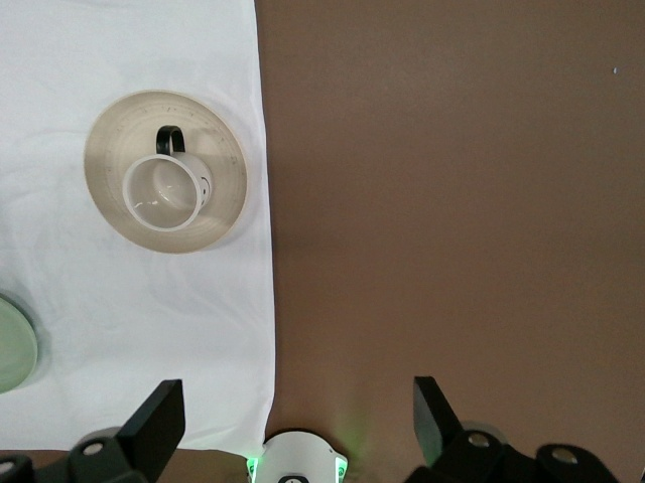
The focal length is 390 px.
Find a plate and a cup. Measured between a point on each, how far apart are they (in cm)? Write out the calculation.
Plate: pixel (122, 136), depth ~ 53.4 cm
Cup: pixel (166, 183), depth ~ 55.7 cm
Gap across the image ~ 8.1 cm
Depth gap = 55.7 - 53.4 = 2.3 cm
Distance = sqrt(gap across the image**2 + depth gap**2) = sqrt(8.1**2 + 2.3**2) = 8.4 cm
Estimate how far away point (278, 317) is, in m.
0.62
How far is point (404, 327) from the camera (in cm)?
63.1
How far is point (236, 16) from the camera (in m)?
0.49
